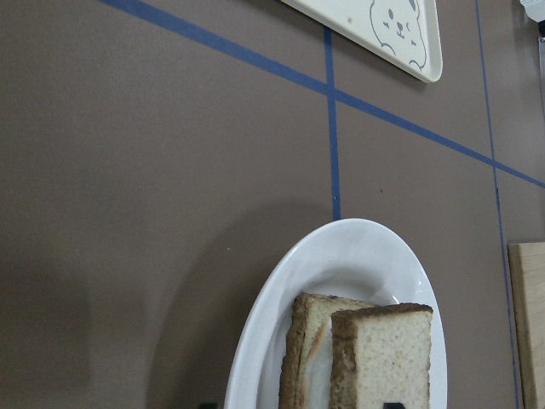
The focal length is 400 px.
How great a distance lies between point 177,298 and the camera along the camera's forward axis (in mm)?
203

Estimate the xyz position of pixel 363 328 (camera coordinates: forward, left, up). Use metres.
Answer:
(0.209, -0.048, -0.064)

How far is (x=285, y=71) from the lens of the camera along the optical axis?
0.282 meters

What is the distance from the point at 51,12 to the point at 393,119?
301 millimetres

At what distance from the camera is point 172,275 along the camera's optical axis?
0.203 meters

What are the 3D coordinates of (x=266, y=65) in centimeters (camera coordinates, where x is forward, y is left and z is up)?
(26.8, 0.5, 9.6)

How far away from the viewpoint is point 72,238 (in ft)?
0.565

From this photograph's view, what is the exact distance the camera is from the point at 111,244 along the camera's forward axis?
0.183 m

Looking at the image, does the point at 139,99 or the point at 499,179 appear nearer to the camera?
the point at 139,99

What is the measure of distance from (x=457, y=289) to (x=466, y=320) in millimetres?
41

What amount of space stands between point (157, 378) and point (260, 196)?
0.118 metres

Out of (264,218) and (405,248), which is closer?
(264,218)

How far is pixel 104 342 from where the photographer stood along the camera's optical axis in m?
0.176

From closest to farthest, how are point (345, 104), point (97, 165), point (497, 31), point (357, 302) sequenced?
point (97, 165) → point (357, 302) → point (345, 104) → point (497, 31)

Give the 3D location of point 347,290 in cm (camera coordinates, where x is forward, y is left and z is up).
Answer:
(28.0, -5.3, -6.0)

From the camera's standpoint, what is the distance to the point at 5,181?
0.515ft

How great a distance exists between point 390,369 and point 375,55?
27.9cm

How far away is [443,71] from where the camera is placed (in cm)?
48.7

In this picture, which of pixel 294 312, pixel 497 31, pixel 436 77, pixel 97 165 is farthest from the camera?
pixel 497 31

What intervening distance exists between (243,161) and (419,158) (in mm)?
241

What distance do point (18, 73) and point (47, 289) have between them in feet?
0.297

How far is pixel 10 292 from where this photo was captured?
154 mm
